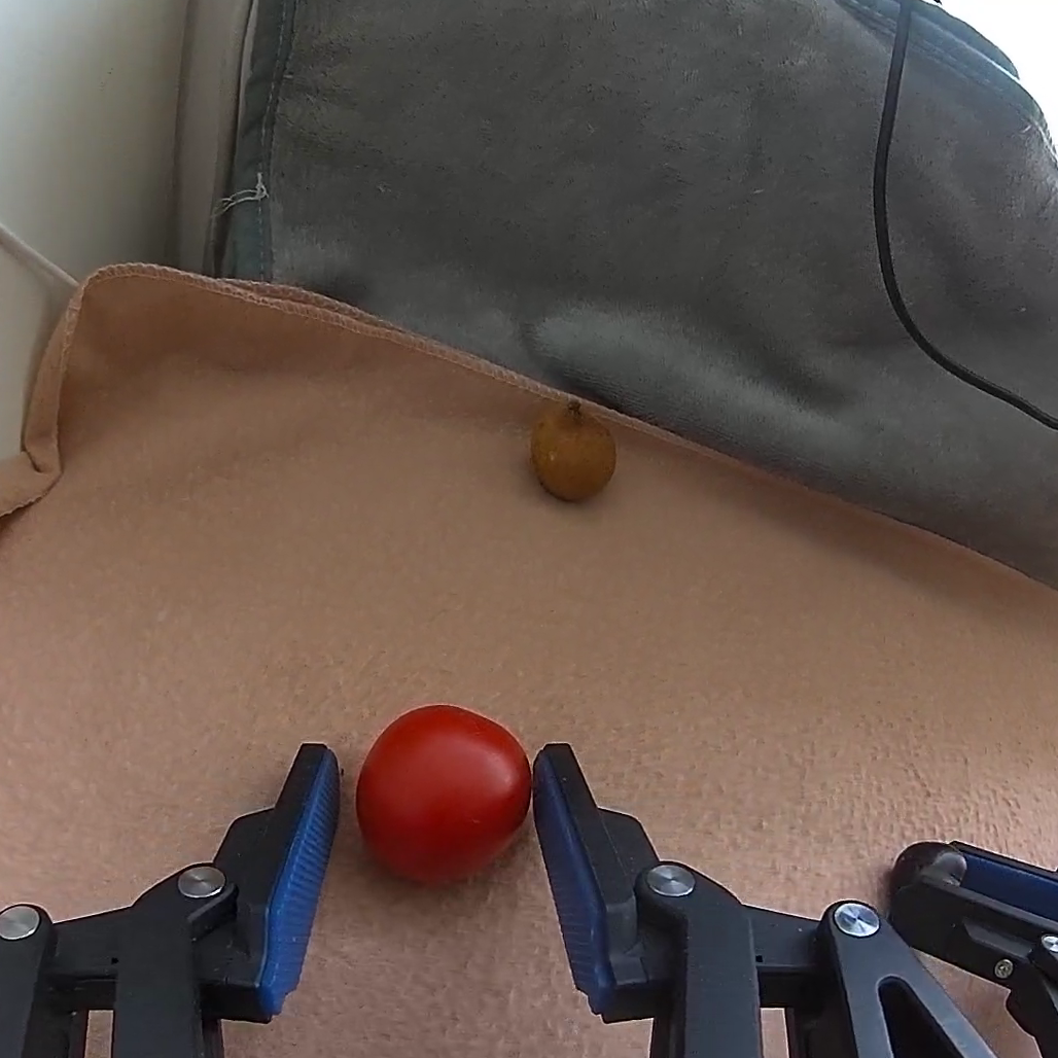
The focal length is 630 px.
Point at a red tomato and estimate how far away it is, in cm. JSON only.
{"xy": [443, 794], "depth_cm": 10.3}
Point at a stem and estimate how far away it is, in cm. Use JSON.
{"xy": [574, 409], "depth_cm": 18.1}
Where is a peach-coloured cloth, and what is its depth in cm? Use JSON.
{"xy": [139, 573], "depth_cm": 14.1}
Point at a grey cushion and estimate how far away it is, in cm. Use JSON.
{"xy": [655, 172], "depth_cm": 15.4}
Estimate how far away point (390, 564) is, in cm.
16.0
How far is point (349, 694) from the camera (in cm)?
13.5
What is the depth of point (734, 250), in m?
0.163
